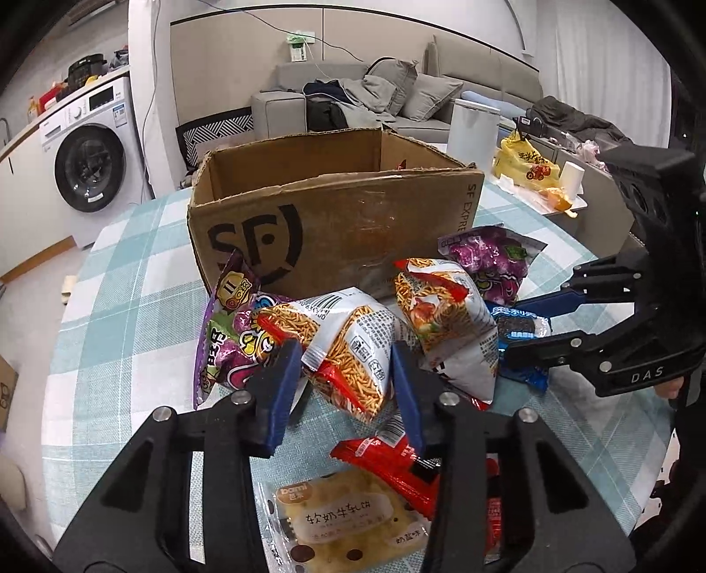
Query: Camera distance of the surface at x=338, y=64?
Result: ~195.6 cm.
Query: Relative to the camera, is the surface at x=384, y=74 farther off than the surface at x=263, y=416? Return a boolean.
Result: True
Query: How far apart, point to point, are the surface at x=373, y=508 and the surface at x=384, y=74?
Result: ~261.1 cm.
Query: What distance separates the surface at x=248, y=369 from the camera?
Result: ~16.7 cm.
